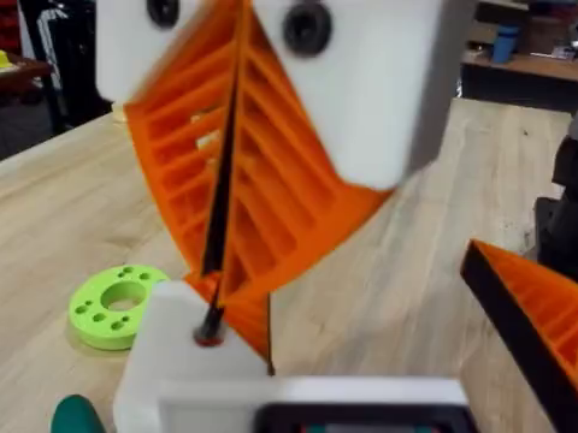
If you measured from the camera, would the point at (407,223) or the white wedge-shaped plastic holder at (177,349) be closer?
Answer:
white wedge-shaped plastic holder at (177,349)
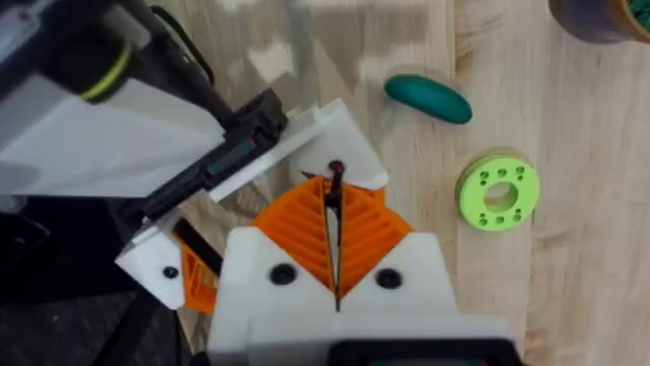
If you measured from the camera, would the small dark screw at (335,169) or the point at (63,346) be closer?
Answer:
small dark screw at (335,169)
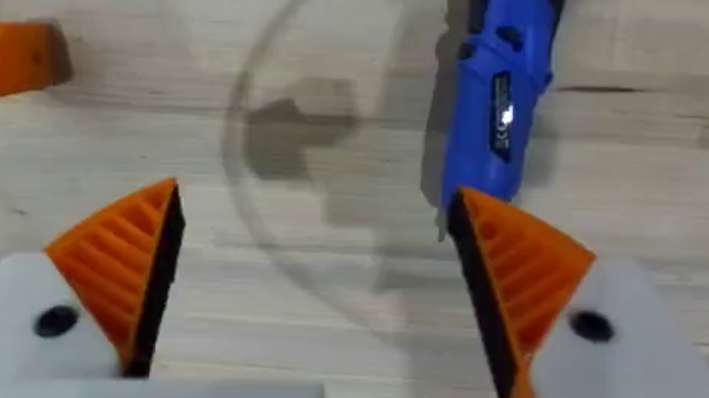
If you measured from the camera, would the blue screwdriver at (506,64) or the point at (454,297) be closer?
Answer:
blue screwdriver at (506,64)
